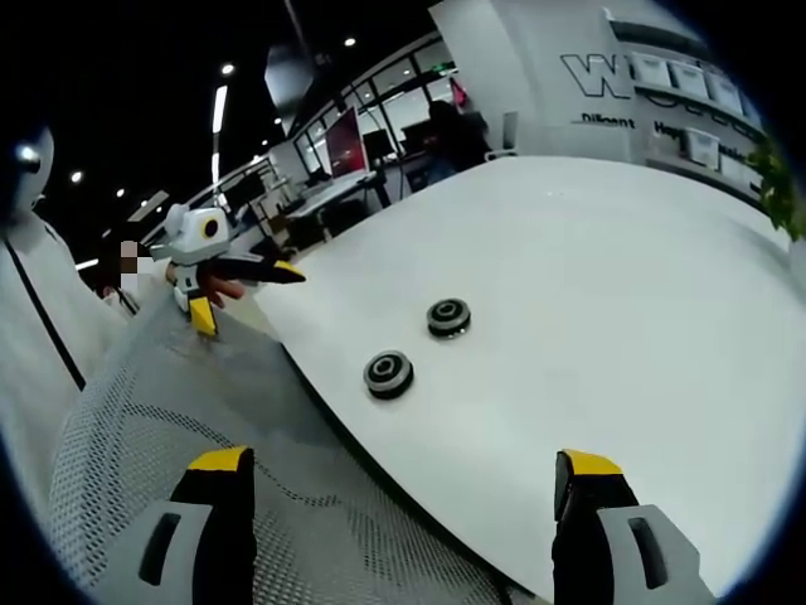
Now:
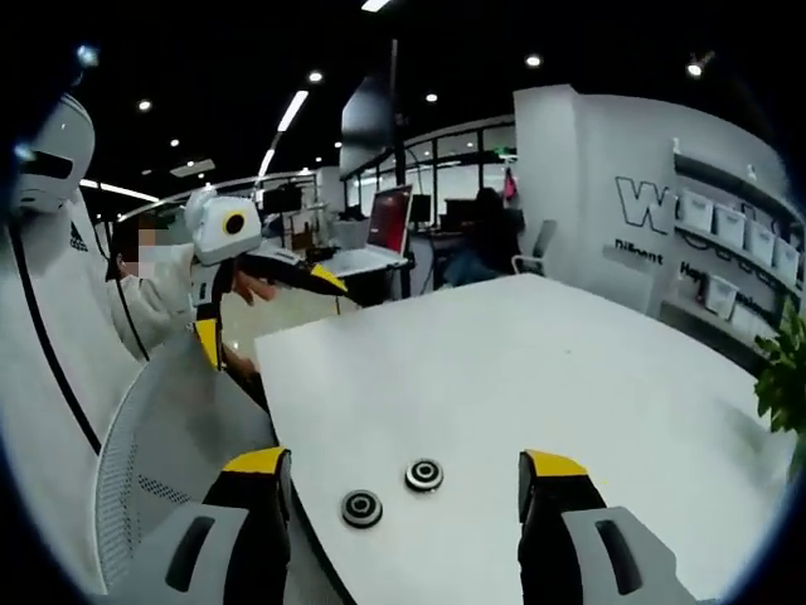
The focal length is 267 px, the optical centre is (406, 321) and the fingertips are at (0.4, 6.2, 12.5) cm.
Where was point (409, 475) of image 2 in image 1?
[431, 321]
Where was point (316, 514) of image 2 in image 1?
[338, 401]
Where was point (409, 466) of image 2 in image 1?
[429, 311]
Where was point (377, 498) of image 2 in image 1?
[402, 355]
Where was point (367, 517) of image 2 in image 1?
[394, 378]
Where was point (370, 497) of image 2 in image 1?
[394, 355]
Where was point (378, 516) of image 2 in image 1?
[408, 376]
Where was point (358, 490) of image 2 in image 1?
[379, 354]
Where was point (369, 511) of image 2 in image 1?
[395, 370]
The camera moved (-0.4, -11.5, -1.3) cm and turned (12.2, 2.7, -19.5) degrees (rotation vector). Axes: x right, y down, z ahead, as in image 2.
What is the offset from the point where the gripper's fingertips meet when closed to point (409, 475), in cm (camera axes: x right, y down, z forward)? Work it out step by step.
In image 1: (431, 321)
Lens distortion: too large to triangulate
Estimated depth: about 26.5 cm
Right of the camera: about 0.4 cm
Down from the camera: about 17.4 cm
Offset = (right, down, depth) - fingertips = (0.4, 17.4, 26.5) - (0.4, 6.2, 12.5) = (0.0, 11.2, 14.0) cm
Between the fingers? no
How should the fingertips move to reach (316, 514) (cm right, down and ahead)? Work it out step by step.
In image 1: (338, 401)
Lens distortion: too large to triangulate
Estimated depth: about 22.4 cm
Right of the camera: about -9.8 cm
Down from the camera: about 21.2 cm
Offset = (right, down, depth) - fingertips = (-9.8, 21.2, 22.4) - (0.4, 6.2, 12.5) = (-10.2, 15.0, 9.9) cm
Between the fingers? no
